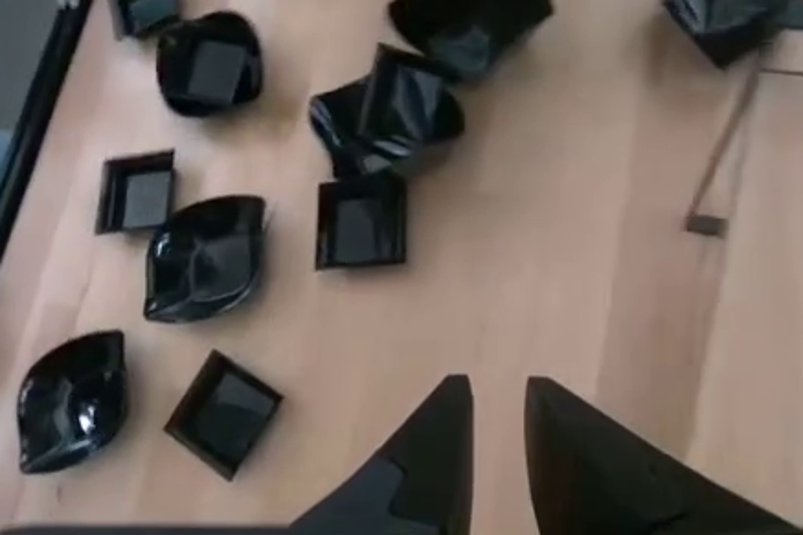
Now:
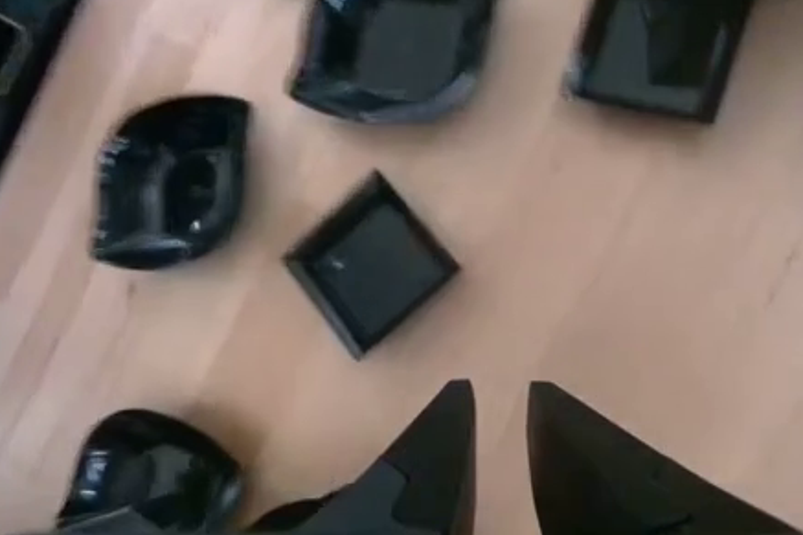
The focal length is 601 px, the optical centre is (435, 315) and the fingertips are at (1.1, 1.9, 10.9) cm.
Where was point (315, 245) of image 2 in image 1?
[187, 412]
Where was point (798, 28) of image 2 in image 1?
[439, 192]
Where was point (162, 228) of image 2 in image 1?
[72, 436]
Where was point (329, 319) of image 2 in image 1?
[205, 459]
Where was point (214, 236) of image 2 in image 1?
[113, 428]
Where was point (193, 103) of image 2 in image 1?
[80, 343]
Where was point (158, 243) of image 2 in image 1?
[72, 446]
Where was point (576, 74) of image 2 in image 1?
[320, 254]
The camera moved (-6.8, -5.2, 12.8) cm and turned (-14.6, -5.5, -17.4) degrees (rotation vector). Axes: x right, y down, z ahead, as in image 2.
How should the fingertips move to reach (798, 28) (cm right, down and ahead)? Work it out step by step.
In image 1: (439, 192)
Lens distortion: small
Without the rotation = (439, 192) rotated by (14.6, 5.5, 17.4) degrees = (564, 37)
Parallax in x = 564 − 798 = -234 px
Pixels from centre = 564 − 435 = 129 px
Depth = (focal length × move right − pixels from centre × move ahead) ÷ parallax = (601 × (-6.8) − 129 × 12.8) ÷ (-234) = (-4086.8 − 1651.2) ÷ (-234) = -5738 ÷ (-234) = 24.5 cm
Right of the camera ≈ 15.0 cm
Down from the camera ≈ -11.9 cm
Offset = (right, down, depth) − fingertips = (15.0, -11.9, 24.5) − (1.1, 1.9, 10.9) = (13.9, -13.8, 13.6) cm
Between the fingers? no
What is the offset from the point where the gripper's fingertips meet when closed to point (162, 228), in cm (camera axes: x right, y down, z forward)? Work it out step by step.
In image 1: (72, 436)
Lens distortion: small
Without the rotation = (72, 436) rotated by (14.6, 5.5, 17.4) degrees = (149, 181)
Parallax in y = 181 − 228 = -47 px
Pixels from centre = 181 − 315 = -134 px
Depth = (focal length × move down − pixels from centre × move ahead) ÷ parallax = (601 × (-5.2) − (-134) × 12.8) ÷ (-47) = (-3125.2 − (-1715.2)) ÷ (-47) = -1410 ÷ (-47) = 30.0 cm
Right of the camera = (x − centre x) × depth ÷ focal length = (162 − 435) × 30.0 ÷ 601 = -13.6 cm
Down from the camera = (y − centre y) × depth ÷ focal length = (228 − 315) × 30.0 ÷ 601 = -4.3 cm
Offset = (right, down, depth) − fingertips = (-13.6, -4.3, 30.0) − (1.1, 1.9, 10.9) = (-14.7, -6.2, 19.1) cm
Between the fingers? no
